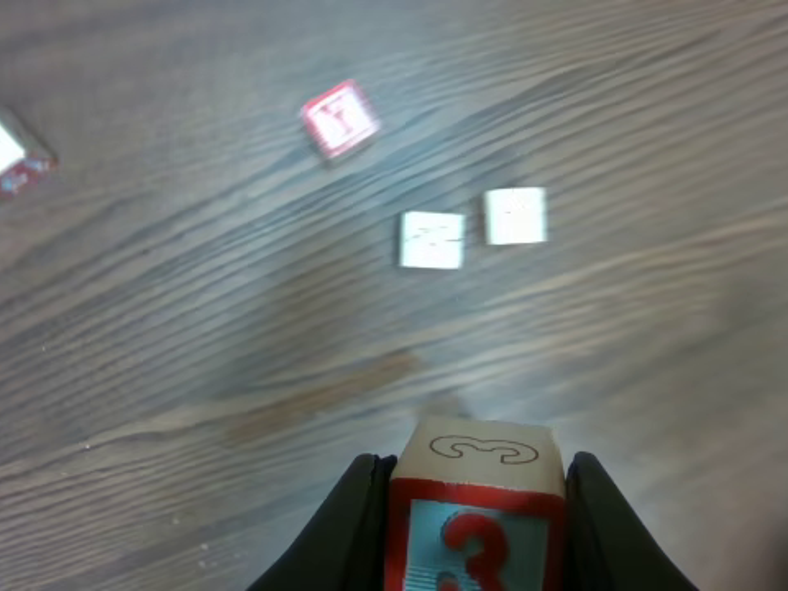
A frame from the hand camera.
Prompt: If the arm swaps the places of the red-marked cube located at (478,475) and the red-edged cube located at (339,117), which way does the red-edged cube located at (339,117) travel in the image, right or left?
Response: Right

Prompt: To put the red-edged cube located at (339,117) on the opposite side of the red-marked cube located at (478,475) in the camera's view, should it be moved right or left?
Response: Right

